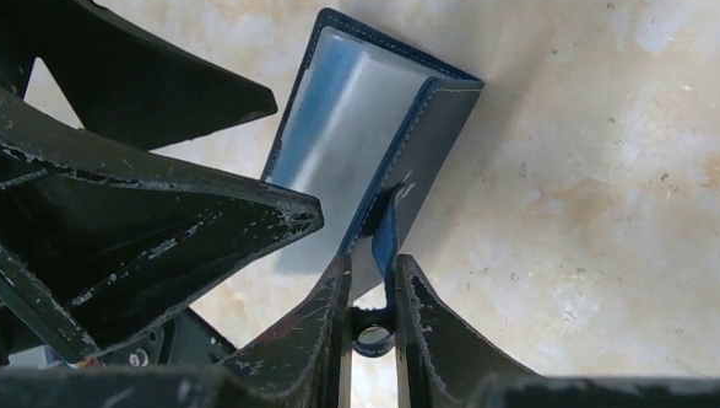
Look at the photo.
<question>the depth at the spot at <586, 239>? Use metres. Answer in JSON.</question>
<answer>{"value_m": 0.209}</answer>
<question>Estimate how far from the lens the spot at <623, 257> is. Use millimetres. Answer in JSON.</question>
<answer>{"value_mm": 202}</answer>
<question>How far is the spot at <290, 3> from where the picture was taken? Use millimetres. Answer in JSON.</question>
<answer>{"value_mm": 284}</answer>
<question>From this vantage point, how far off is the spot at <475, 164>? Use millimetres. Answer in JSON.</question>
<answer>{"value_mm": 233}</answer>
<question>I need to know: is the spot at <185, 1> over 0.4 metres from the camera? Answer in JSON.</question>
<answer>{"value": false}</answer>
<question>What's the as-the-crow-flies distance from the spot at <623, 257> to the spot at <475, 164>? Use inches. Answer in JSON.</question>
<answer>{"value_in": 2.8}</answer>
